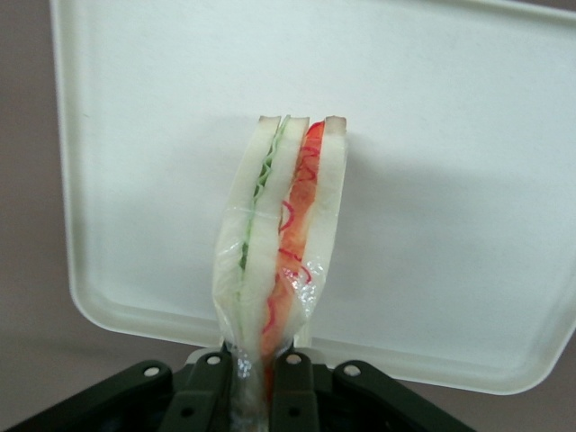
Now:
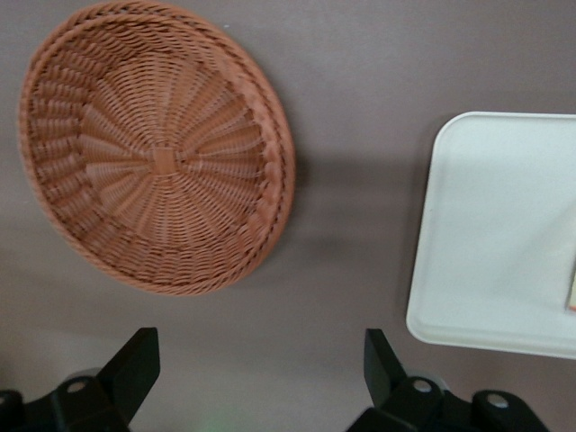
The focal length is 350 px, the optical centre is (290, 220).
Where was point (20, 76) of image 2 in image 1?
out of view
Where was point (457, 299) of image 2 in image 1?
[150, 269]
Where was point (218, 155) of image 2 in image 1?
out of view
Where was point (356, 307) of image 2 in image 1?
[8, 272]
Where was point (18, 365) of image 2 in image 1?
out of view
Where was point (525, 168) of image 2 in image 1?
[216, 61]
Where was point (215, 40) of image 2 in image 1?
out of view
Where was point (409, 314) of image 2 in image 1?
[81, 288]
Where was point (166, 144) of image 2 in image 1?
out of view
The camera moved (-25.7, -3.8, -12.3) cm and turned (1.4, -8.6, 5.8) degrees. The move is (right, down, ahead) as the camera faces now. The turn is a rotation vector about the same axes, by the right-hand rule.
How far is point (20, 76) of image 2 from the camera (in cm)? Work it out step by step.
Match in image 1: out of view, so can't triangulate
Estimated depth: about 39.2 cm
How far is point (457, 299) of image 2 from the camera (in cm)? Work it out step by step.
Match in image 1: (150, 269)
Lens distortion: small
Without the rotation = (150, 269) rotated by (-1.4, 8.6, -5.8) degrees = (213, 286)
Parallax in x = 213 - 457 = -244 px
Pixels from centre = 213 - 290 = -77 px
Depth = (focal length * move right - pixels from centre * move ahead) / parallax = (350 * (-25.7) - (-77) * (-12.3)) / (-244) = (-8995 - 947.1) / (-244) = -9942.1 / (-244) = 40.7 cm
